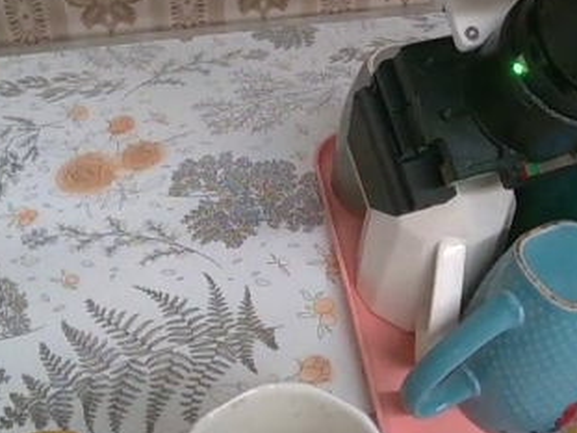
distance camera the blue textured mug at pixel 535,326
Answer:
32.7 cm.
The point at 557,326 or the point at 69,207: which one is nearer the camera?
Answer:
The point at 557,326.
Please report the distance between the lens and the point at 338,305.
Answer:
44.2 cm.
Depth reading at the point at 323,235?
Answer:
48.1 cm.
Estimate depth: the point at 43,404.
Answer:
39.6 cm.
